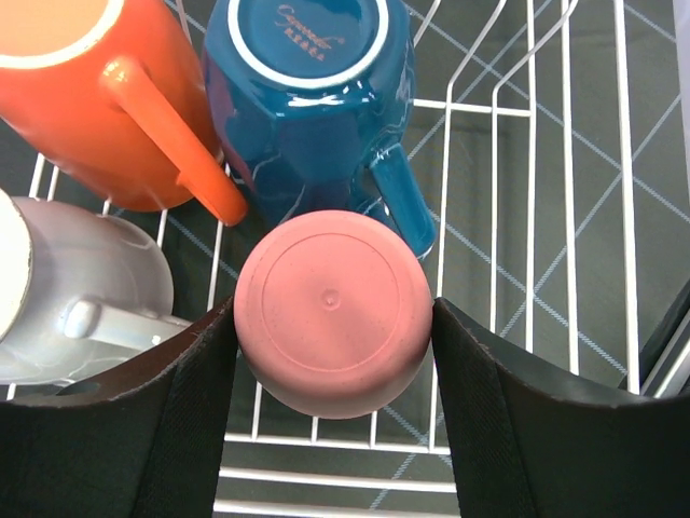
Could you estimate how far the blue mug located at (309, 78) is from the camera (cm)? -> About 12.0cm.
Need depth of the white mug located at (87, 280) from the camera. I need it in cm. -> The white mug located at (87, 280) sits about 15.1cm away.
Width across the pink cup, please. I need it in cm. -> That'd be about 5.8cm.
How far does the pink cup lie from the point of view of this shot (cm)? -> Its depth is about 12.3cm.
dist the pink cup located at (334, 301) to the white mug located at (87, 280) (cm)? -> About 9.4cm apart.
